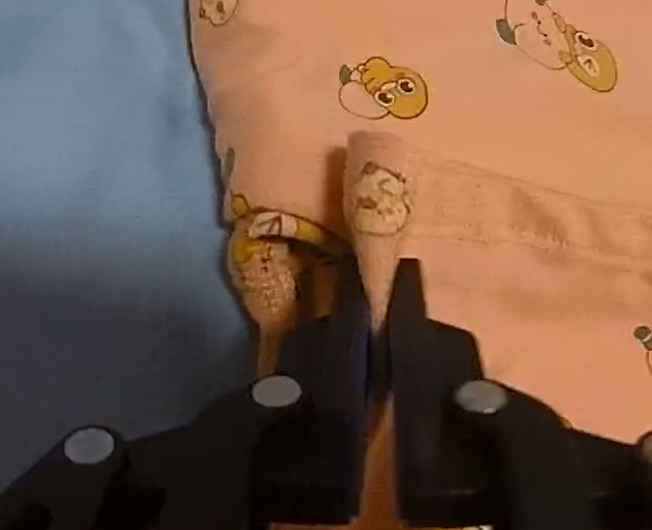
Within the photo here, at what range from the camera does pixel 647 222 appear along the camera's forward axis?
0.509 ft

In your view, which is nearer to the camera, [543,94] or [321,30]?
[321,30]

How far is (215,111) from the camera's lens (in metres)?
0.140

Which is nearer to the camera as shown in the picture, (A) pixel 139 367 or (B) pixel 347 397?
(B) pixel 347 397

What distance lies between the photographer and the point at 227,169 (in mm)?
134

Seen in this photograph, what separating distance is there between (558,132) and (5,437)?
0.166 m

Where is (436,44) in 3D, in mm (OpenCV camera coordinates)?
(32, -63, 163)

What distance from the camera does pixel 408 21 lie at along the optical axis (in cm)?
16.1

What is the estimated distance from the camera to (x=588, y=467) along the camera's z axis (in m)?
0.074

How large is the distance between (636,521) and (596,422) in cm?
8.9

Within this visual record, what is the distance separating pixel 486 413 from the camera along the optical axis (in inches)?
3.14

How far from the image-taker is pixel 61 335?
0.120m

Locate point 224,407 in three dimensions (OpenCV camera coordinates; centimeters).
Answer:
(-1.5, 2.1, 8.4)

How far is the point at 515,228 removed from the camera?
0.475 feet

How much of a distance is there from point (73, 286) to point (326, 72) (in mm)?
79

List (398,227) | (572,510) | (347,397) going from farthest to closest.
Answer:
1. (398,227)
2. (347,397)
3. (572,510)

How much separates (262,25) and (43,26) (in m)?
0.060

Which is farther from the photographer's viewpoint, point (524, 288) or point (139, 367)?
point (524, 288)

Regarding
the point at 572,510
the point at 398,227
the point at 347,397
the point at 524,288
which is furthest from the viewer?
the point at 524,288

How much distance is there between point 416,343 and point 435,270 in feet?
0.140

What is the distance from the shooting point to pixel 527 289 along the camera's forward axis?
0.147 meters

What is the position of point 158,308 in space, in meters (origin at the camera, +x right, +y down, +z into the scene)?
(-0.037, 0.010, 0.129)

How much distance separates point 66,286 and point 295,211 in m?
0.053
